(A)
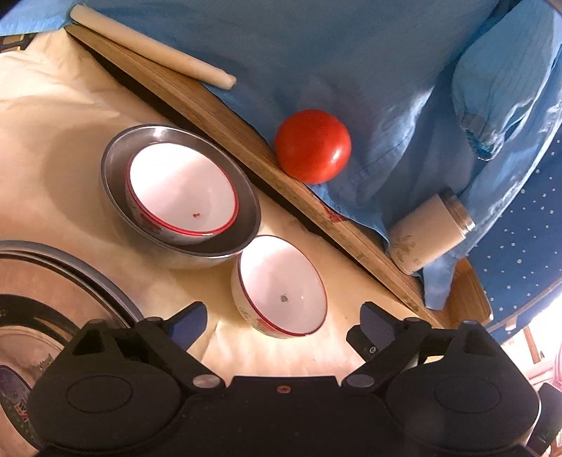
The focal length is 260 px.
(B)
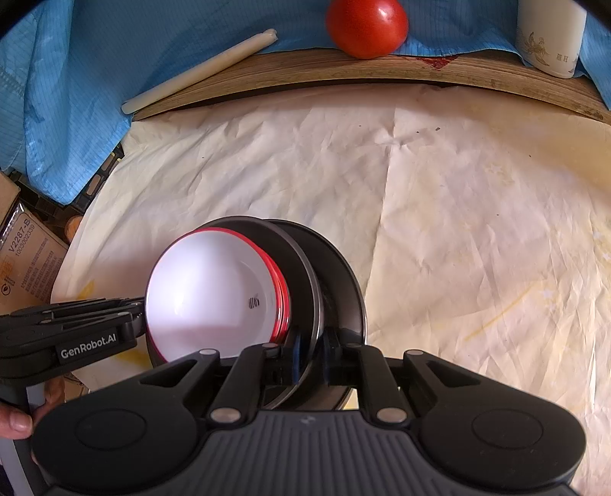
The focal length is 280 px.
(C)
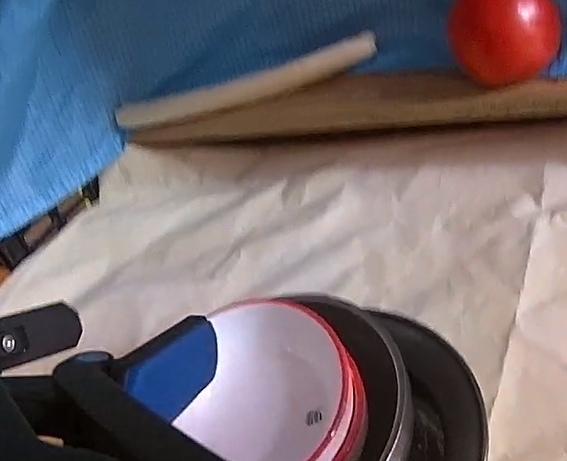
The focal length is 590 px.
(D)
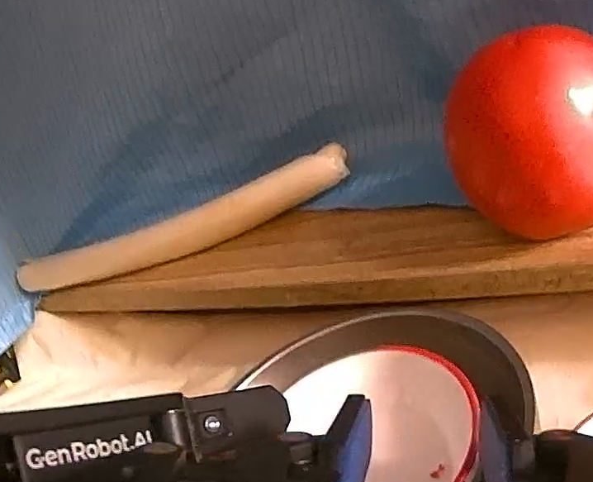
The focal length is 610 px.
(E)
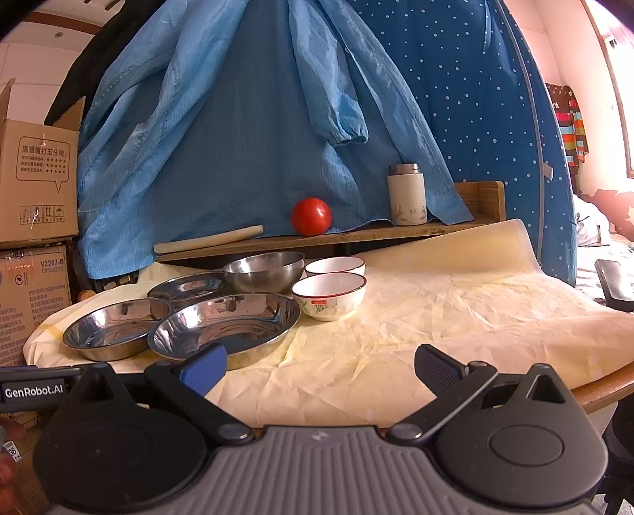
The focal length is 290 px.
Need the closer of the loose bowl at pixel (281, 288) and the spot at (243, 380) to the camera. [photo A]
the spot at (243, 380)
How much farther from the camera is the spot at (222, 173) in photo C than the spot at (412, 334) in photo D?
29.1 centimetres
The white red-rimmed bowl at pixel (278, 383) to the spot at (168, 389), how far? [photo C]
12.3 centimetres
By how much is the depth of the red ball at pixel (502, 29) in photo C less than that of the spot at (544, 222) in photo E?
17.5 centimetres
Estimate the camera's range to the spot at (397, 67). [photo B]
18.8 centimetres
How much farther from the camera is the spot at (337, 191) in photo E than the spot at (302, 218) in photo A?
23.6 centimetres
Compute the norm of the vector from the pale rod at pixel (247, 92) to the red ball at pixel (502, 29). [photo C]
20.9 centimetres
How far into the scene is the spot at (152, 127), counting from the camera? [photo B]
33.6 centimetres
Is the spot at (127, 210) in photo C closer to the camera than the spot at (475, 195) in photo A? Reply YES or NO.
NO
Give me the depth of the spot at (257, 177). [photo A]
26.6 centimetres
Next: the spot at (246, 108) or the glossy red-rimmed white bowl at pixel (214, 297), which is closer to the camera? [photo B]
the glossy red-rimmed white bowl at pixel (214, 297)
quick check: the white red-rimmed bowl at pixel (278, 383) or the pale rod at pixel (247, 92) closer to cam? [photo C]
the white red-rimmed bowl
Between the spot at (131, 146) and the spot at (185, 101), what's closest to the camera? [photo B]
the spot at (185, 101)
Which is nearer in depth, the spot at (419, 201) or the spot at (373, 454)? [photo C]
the spot at (373, 454)
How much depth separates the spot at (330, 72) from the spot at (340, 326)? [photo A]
5.6 centimetres
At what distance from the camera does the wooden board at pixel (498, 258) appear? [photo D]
20.4 centimetres
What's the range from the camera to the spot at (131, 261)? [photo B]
27.5 centimetres
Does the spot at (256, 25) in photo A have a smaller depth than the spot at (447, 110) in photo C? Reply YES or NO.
YES
